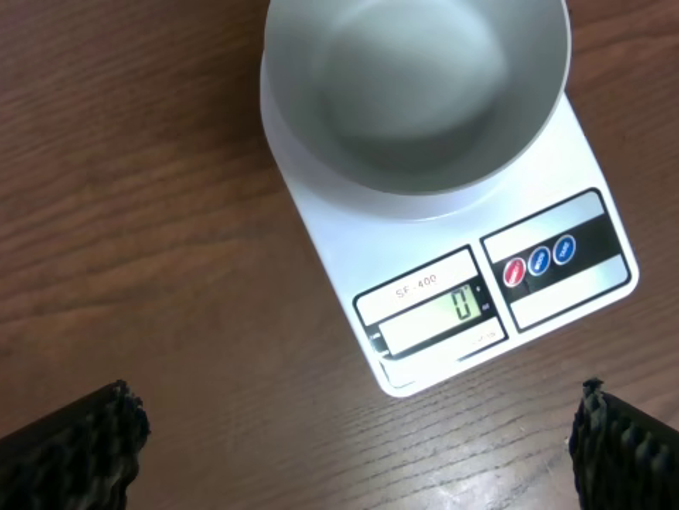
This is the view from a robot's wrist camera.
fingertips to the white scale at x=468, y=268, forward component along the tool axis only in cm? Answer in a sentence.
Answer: Along where the gripper points, the separation between its tips and the white scale at x=468, y=268 is 14.2 centimetres.
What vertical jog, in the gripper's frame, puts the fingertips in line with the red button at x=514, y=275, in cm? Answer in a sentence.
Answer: The up/down move of the end effector in its own frame that lines it up with the red button at x=514, y=275 is 4.4 centimetres down.
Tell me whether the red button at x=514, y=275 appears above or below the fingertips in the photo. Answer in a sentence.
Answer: In the photo, the red button at x=514, y=275 is above the fingertips.
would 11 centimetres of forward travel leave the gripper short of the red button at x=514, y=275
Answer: Yes.
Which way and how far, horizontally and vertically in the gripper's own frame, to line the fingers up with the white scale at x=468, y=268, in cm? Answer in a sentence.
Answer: To line the gripper up with the white scale at x=468, y=268 in its own frame, it should move 5.7 centimetres to the right and 4.0 centimetres down.
